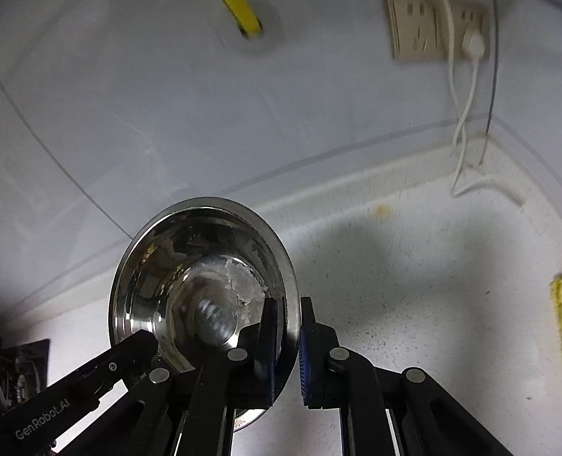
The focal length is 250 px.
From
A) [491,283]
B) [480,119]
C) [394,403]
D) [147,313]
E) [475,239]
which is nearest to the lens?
[394,403]

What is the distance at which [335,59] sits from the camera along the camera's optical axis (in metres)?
0.211

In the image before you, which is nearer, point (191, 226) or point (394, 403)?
point (394, 403)

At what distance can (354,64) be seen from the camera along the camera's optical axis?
216 mm

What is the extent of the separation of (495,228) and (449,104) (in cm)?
17.3

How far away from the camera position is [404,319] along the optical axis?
0.215 m

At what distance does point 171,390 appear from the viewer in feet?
0.196

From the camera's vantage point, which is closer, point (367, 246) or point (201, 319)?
point (201, 319)

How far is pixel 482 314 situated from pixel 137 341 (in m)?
0.297

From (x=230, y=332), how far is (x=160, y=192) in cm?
23.1

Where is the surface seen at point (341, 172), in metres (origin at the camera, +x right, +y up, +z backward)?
(0.081, 0.075, -0.328)

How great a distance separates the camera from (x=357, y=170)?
327 mm

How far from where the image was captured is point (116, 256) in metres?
0.378

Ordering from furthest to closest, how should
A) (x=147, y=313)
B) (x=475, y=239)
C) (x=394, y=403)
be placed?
(x=475, y=239) → (x=147, y=313) → (x=394, y=403)

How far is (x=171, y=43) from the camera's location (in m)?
0.170

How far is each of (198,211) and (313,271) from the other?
17.2 centimetres

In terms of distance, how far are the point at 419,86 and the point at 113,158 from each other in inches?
15.02

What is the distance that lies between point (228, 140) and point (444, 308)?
29.5cm

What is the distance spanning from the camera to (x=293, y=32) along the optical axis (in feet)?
0.605

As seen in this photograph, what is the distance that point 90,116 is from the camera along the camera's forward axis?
19.8 cm

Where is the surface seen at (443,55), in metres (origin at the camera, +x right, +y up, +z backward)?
(0.191, 0.209, -0.197)

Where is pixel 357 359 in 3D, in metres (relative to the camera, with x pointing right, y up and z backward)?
(0.025, -0.042, -0.071)

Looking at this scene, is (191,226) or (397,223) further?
(397,223)
